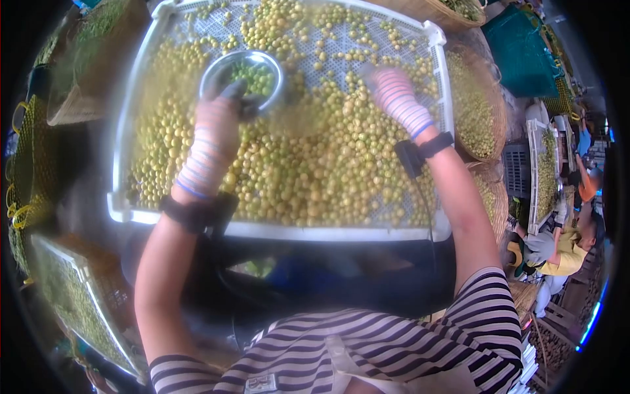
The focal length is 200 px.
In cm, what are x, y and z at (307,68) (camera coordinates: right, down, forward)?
(-1.0, -26.4, 36.9)

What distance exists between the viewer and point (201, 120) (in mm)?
190

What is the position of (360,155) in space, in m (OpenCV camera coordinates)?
(0.097, -0.074, 0.389)

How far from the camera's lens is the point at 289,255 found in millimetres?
488

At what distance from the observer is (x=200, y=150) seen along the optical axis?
189mm

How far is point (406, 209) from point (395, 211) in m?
0.036

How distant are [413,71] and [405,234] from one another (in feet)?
1.287

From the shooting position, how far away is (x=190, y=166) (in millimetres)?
187

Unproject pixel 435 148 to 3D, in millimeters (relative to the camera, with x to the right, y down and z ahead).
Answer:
(203, -74, 282)

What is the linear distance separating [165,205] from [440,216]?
53.7cm

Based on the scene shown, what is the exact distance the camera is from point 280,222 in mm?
366

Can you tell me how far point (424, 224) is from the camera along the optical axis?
42.7 centimetres

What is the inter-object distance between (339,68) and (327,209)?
30.5cm

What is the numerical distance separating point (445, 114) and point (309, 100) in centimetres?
33.2

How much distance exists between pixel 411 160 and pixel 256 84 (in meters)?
0.304

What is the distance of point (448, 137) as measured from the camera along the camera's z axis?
26.9 cm

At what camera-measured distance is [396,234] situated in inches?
15.39

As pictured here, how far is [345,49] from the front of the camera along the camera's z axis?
37.4 cm
